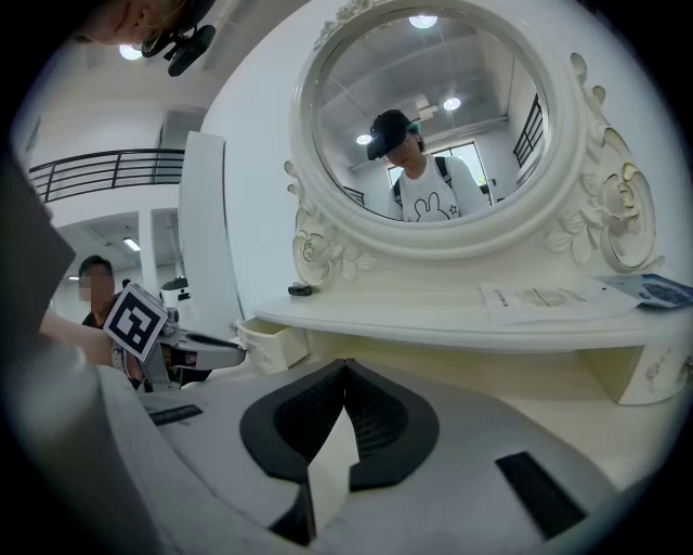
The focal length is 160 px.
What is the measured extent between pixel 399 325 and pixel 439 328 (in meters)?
0.035

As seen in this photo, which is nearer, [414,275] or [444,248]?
[444,248]

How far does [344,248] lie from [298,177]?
0.650 ft

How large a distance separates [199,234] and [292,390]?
102.9 cm

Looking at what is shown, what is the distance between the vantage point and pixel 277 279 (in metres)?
0.524

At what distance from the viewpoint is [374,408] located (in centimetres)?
7.4

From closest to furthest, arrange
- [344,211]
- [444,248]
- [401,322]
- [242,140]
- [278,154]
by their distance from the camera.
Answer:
[401,322], [444,248], [344,211], [278,154], [242,140]

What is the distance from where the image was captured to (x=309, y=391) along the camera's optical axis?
70 millimetres

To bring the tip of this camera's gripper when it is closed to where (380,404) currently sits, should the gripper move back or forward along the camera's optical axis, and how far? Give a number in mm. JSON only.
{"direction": "back", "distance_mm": 37}

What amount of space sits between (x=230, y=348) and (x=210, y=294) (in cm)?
78.2

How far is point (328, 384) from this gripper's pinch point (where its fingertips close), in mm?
25

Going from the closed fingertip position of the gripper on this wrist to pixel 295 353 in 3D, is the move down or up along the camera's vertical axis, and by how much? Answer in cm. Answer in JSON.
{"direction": "down", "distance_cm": 6.8}

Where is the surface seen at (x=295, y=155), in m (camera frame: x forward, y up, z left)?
(0.307, 0.269, 0.114)

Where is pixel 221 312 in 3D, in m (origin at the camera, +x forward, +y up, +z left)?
(0.777, -0.203, 0.701)

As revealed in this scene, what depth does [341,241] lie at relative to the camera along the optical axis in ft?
0.968

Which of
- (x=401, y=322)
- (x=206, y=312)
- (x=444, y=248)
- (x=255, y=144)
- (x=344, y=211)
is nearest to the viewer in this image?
(x=401, y=322)

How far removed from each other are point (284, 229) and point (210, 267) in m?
0.639

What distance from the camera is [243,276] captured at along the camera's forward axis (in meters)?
0.751

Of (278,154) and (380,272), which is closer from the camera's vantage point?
(380,272)

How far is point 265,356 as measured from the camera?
23.1 cm

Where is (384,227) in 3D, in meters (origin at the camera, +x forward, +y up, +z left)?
(0.225, 0.071, -0.055)

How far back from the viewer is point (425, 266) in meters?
0.215

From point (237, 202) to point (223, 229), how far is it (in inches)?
9.86

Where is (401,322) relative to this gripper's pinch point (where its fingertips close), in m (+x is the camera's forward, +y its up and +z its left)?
(0.039, 0.010, -0.058)

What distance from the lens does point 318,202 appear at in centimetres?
29.2

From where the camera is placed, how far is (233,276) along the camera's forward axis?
843 millimetres

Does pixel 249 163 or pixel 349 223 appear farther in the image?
pixel 249 163
